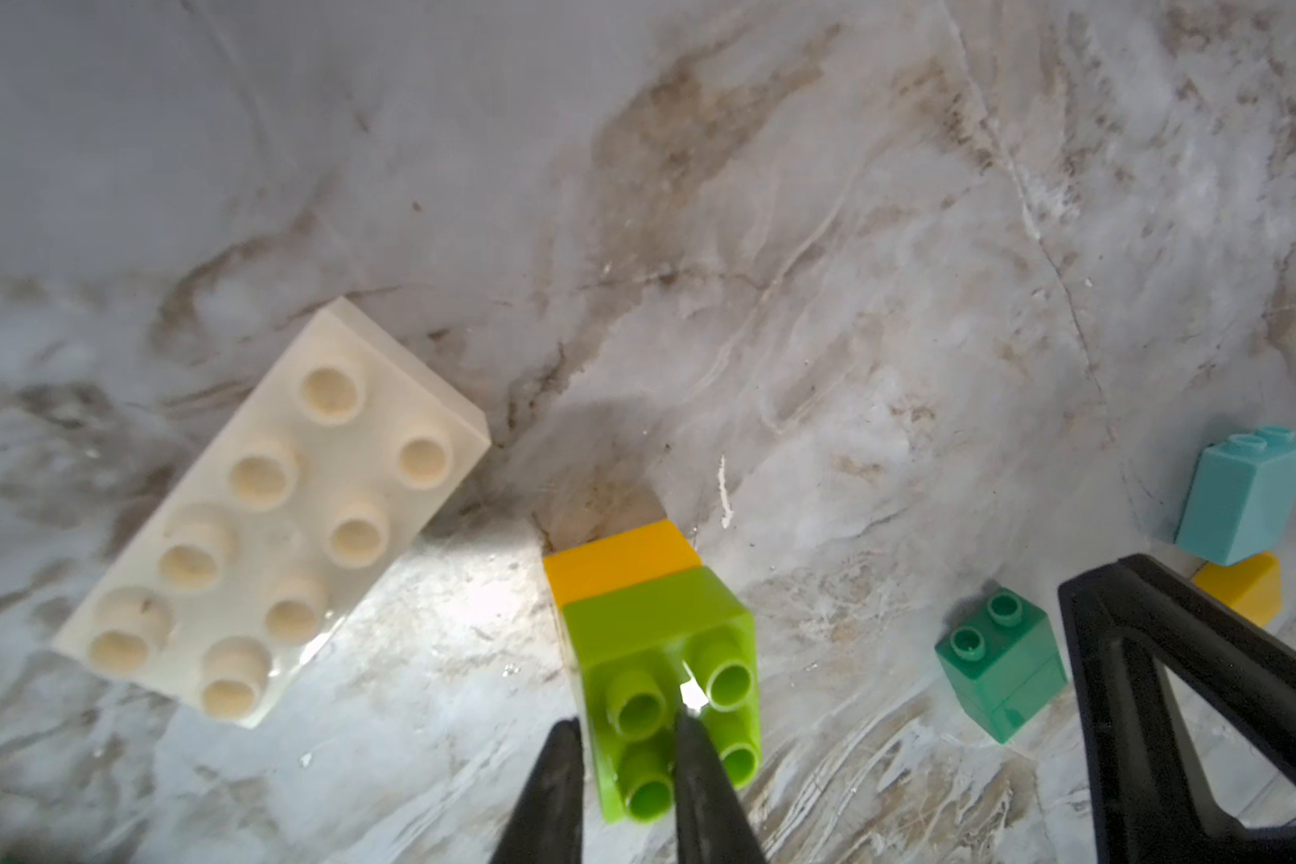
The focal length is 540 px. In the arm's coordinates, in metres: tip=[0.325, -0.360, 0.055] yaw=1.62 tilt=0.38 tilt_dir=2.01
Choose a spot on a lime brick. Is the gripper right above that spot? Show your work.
Lime brick: at (663, 655)
Going straight down, the gripper lands at: (632, 747)
Offset right in the image ≈ 0.006 m
Offset up in the image ≈ 0.017 m
Image right, in the arm's axes = (cos(yaw), sin(yaw)) = (cos(1.62), sin(1.62)) = (-0.049, 0.999)
Image up, in the arm's axes = (-sin(yaw), cos(yaw)) = (-0.999, -0.049)
Move = offset right × image right + offset up × image up = 0.006 × (-0.049, 0.999) + 0.017 × (-0.999, -0.049) = (-0.017, 0.005) m
Goal = tip + move = (0.325, -0.360) + (-0.017, 0.005) = (0.308, -0.355) m
Length of the move = √((-0.017)² + 0.005²) = 0.018 m
Lined up (within 0.02 m)? 0.018 < 0.02, so yes
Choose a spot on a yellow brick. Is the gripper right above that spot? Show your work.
Yellow brick: at (623, 558)
Going straight down, the gripper lands at: (632, 747)
Offset right in the image ≈ 0.008 m
Offset up in the image ≈ 0.019 m
Image right, in the arm's axes = (cos(yaw), sin(yaw)) = (cos(1.62), sin(1.62)) = (-0.049, 0.999)
Image up, in the arm's axes = (-sin(yaw), cos(yaw)) = (-0.999, -0.049)
Move = offset right × image right + offset up × image up = 0.008 × (-0.049, 0.999) + 0.019 × (-0.999, -0.049) = (-0.019, 0.007) m
Goal = tip + move = (0.325, -0.360) + (-0.019, 0.007) = (0.306, -0.353) m
Length of the move = √((-0.019)² + 0.007²) = 0.02025 m
Lined up (within 0.02 m)? 0.02025 ≥ 0.02, so no
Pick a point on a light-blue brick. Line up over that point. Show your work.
Light-blue brick: at (1242, 494)
Going straight down, the gripper lands at: (632, 747)
Offset right in the image ≈ 0.233 m
Offset up in the image ≈ 0.001 m
Image right, in the arm's axes = (cos(yaw), sin(yaw)) = (cos(1.62), sin(1.62)) = (-0.049, 0.999)
Image up, in the arm's axes = (-sin(yaw), cos(yaw)) = (-0.999, -0.049)
Move = offset right × image right + offset up × image up = 0.233 × (-0.049, 0.999) + 0.001 × (-0.999, -0.049) = (-0.012, 0.233) m
Goal = tip + move = (0.325, -0.360) + (-0.012, 0.233) = (0.313, -0.127) m
Length of the move = √((-0.012)² + 0.233²) = 0.233 m
Lined up already (within 0.02 m)? 0.233 ≥ 0.02, so no
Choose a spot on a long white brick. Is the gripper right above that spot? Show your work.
Long white brick: at (269, 522)
Going straight down, the gripper lands at: (632, 747)
Offset right in the image ≈ -0.051 m
Offset up in the image ≈ 0.041 m
Image right, in the arm's axes = (cos(yaw), sin(yaw)) = (cos(1.62), sin(1.62)) = (-0.049, 0.999)
Image up, in the arm's axes = (-sin(yaw), cos(yaw)) = (-0.999, -0.049)
Move = offset right × image right + offset up × image up = -0.051 × (-0.049, 0.999) + 0.041 × (-0.999, -0.049) = (-0.038, -0.053) m
Goal = tip + move = (0.325, -0.360) + (-0.038, -0.053) = (0.287, -0.413) m
Length of the move = √((-0.038)² + (-0.053)²) = 0.065 m
Lined up (within 0.02 m)? 0.065 ≥ 0.02, so no
